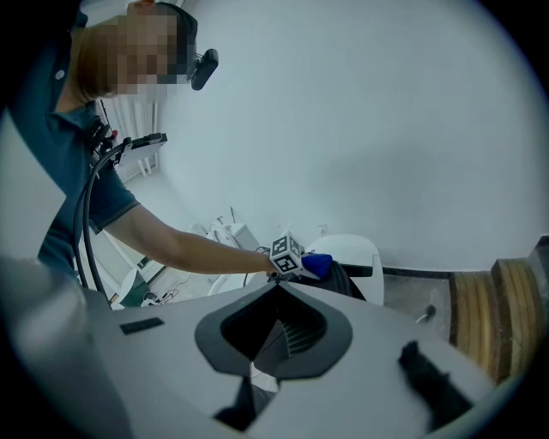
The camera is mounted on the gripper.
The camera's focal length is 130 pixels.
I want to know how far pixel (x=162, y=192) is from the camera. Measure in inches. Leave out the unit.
107.9
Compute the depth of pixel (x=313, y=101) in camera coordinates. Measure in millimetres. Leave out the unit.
437
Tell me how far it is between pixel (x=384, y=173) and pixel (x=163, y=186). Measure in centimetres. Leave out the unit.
424.7
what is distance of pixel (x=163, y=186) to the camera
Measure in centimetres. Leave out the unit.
274.4
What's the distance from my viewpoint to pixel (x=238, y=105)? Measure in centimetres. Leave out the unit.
62.4
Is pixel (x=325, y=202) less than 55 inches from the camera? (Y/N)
Y.
